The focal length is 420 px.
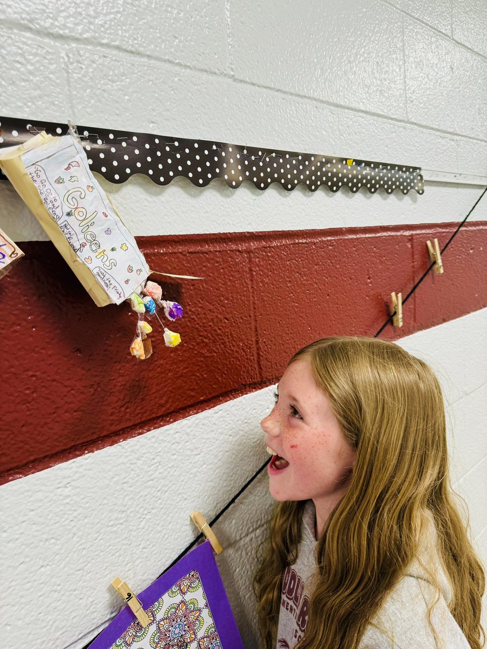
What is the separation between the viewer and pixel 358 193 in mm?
1057

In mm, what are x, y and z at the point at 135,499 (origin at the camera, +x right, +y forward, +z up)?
(-180, 707, -292)

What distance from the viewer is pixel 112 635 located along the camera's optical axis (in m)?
0.67

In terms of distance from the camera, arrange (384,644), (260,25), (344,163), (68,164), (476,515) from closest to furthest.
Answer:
(68,164)
(384,644)
(260,25)
(344,163)
(476,515)

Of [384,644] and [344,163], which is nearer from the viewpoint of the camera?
[384,644]

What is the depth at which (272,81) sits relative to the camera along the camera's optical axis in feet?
2.77

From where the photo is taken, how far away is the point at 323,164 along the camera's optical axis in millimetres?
949

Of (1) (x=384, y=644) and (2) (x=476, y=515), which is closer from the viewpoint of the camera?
(1) (x=384, y=644)

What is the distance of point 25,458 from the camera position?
590 mm

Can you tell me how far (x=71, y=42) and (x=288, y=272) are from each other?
0.55m

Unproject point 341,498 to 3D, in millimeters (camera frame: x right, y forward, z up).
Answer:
(173, 750, -308)

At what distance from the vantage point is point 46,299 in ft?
1.93

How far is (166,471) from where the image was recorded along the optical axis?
745mm

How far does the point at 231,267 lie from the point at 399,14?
2.92 feet

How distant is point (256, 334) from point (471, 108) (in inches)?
46.6

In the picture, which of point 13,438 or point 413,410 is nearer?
point 13,438

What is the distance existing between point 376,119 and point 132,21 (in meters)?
0.68

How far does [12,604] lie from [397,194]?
121 cm

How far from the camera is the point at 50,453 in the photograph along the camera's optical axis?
0.61 meters

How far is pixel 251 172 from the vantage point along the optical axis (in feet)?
2.65

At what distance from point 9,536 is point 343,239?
88 centimetres

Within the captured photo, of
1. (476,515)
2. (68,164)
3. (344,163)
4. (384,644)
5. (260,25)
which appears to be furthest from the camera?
(476,515)

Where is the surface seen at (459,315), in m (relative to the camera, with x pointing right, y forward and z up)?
(0.76, 1.50, 0.03)
